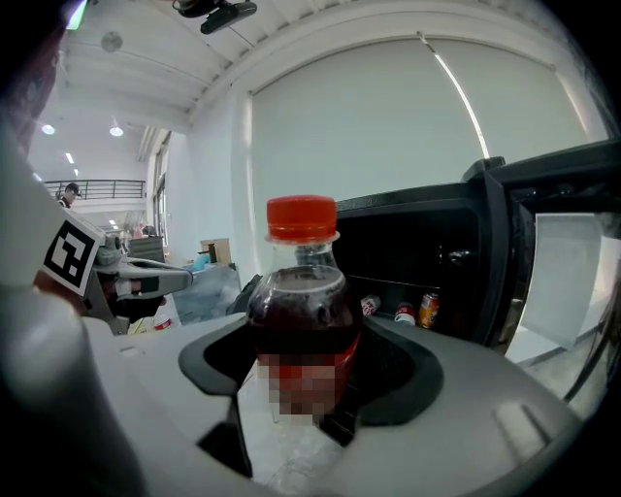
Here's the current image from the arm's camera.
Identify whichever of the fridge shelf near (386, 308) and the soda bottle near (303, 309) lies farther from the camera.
It would be the fridge shelf.
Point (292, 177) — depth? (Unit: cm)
It's roughly 101.9 centimetres from the lens.
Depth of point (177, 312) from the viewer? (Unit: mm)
It's about 658 millimetres away.
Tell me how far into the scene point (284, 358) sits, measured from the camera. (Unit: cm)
7.8 centimetres from the camera.
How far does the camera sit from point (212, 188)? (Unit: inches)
I'd say 47.0 inches.
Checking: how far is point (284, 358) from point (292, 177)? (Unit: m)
Roughly 1.095 metres in a straight line.
